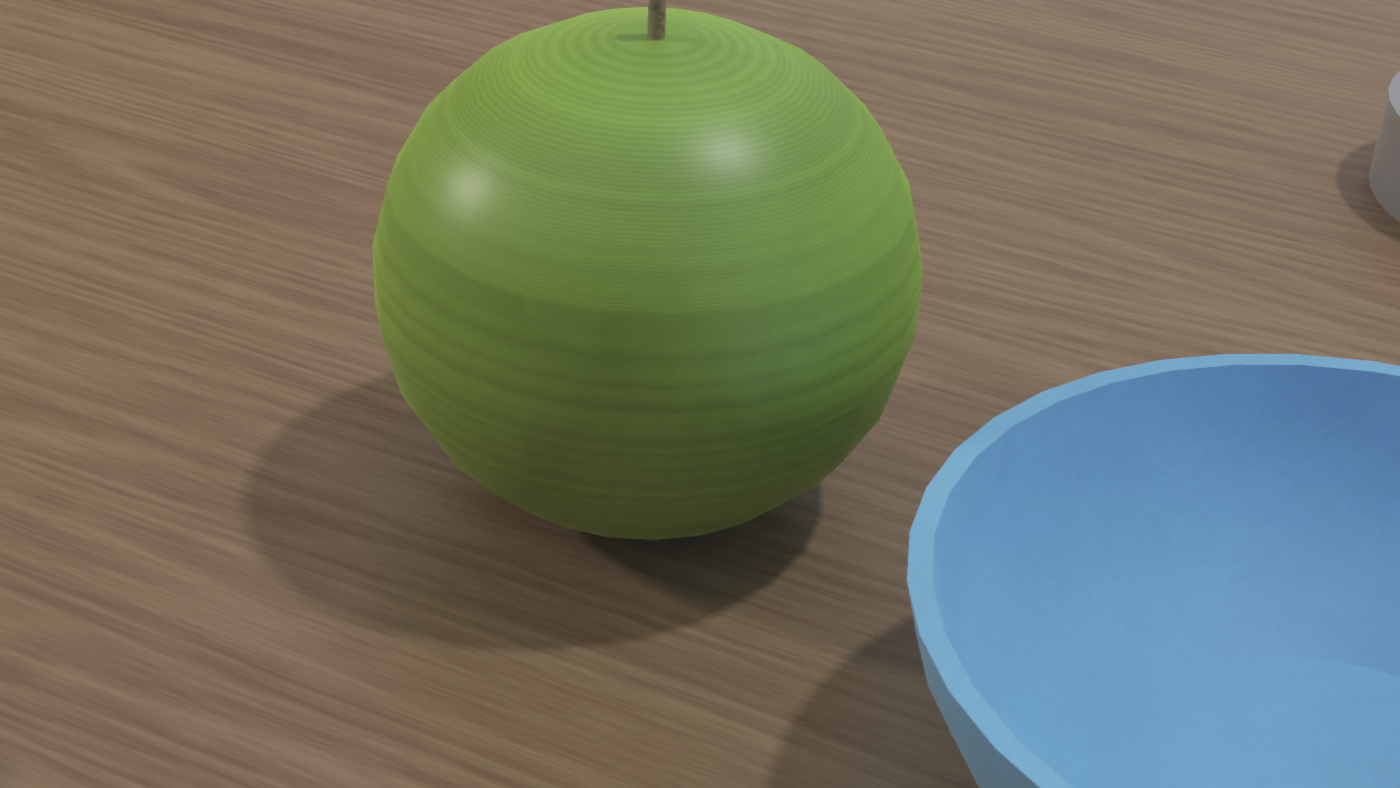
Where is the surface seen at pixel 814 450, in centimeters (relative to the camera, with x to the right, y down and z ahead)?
(1.6, 0.8, 29.9)

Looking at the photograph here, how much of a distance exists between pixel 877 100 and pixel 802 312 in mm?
190

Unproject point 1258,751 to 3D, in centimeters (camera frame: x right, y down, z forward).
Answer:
(7.3, 4.7, 28.2)

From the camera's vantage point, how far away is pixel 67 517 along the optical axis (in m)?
0.32

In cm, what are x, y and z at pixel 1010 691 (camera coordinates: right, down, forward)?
(4.0, 3.8, 27.6)

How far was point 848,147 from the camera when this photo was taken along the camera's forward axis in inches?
11.61

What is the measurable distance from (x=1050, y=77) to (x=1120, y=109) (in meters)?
0.02

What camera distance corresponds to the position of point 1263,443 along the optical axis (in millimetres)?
306

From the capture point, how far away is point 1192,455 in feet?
1.00

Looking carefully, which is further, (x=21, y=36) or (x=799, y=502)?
(x=21, y=36)

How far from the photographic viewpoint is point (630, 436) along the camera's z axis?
0.938 feet

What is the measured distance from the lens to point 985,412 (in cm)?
35.9

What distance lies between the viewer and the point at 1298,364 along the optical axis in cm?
30.3

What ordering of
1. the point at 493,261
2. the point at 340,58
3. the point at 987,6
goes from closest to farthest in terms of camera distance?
1. the point at 493,261
2. the point at 340,58
3. the point at 987,6

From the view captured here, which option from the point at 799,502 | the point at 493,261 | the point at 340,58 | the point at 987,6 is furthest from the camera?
the point at 987,6

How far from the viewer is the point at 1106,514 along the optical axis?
299mm

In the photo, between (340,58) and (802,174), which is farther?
(340,58)

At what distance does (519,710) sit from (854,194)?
0.271ft

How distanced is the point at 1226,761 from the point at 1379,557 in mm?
44

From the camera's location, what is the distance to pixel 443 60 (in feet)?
1.56

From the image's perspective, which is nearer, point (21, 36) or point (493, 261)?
point (493, 261)

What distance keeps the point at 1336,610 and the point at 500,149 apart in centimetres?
13.2

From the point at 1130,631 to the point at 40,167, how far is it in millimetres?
238
